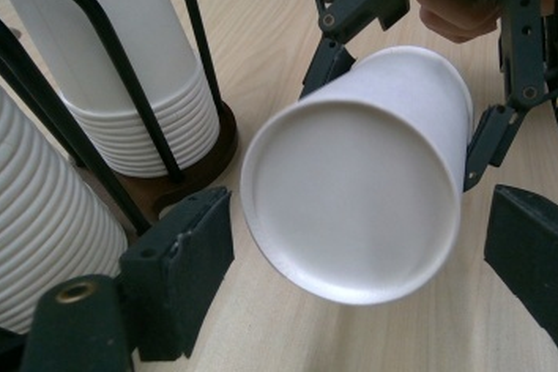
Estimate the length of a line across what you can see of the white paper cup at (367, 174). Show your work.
True span ≈ 5.1 cm
Edge pixels: (315, 92), (431, 276)
Span in pixels = √((431 - 315)² + (276 - 92)²) = 218 px
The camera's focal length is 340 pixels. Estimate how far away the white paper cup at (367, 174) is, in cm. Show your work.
Distance = focal length × true span / span in pixels = 340 × 5.1 / 218 = 8.0 cm
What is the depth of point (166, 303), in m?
0.063
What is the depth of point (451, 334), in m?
0.164
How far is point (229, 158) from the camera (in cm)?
22.9
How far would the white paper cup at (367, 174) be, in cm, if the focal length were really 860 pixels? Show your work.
Distance = focal length × true span / span in pixels = 860 × 5.1 / 218 = 20.1 cm
